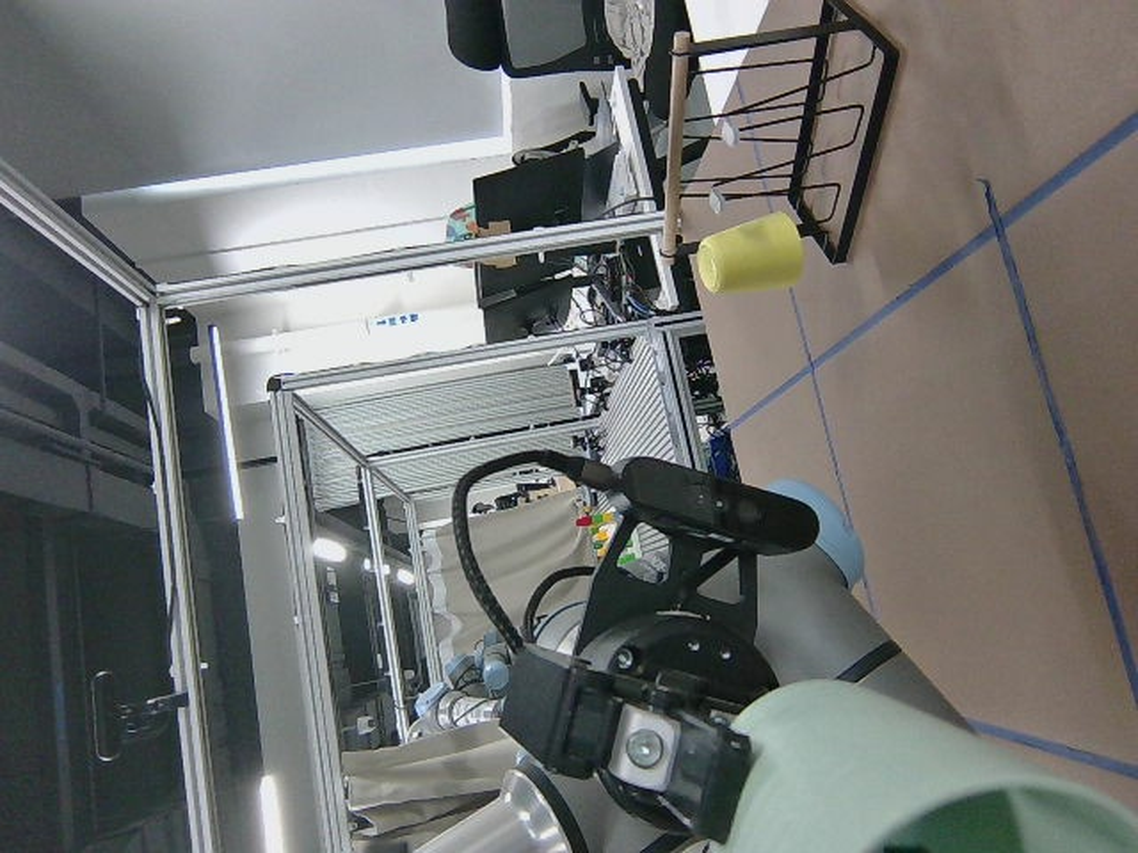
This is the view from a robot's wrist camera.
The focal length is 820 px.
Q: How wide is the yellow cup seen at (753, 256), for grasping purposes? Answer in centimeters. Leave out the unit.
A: 6.4
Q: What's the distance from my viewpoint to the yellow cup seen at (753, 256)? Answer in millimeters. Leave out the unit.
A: 795
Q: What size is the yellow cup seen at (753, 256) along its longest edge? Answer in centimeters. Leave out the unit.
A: 10.1
